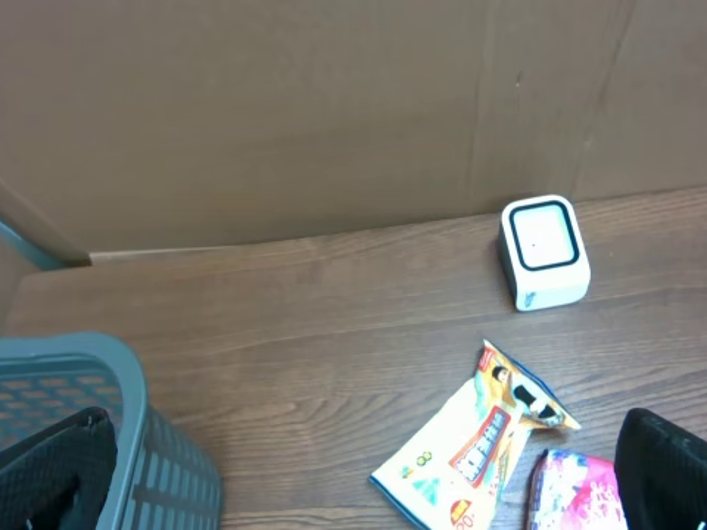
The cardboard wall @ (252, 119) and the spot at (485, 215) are 36.1 centimetres apart.
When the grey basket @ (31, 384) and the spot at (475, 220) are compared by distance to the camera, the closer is the grey basket @ (31, 384).
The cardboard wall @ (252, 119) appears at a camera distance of 57.6 centimetres.
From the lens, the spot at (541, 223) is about 59.4 centimetres away.
